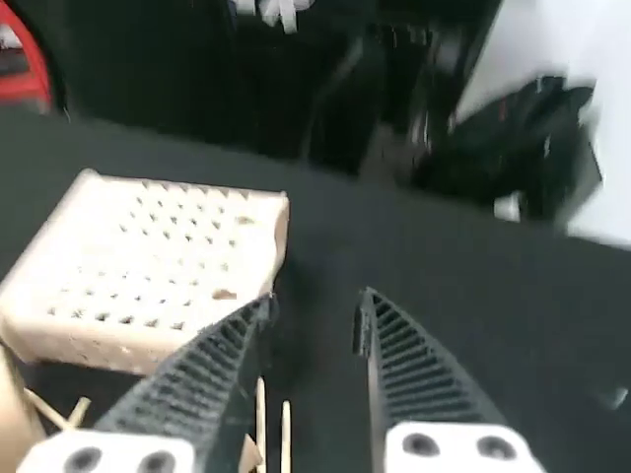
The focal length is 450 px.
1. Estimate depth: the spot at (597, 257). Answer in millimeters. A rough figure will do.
386 millimeters
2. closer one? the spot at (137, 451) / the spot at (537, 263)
the spot at (137, 451)
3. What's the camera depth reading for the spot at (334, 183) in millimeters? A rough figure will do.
434 millimeters
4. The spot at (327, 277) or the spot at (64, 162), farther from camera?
the spot at (64, 162)
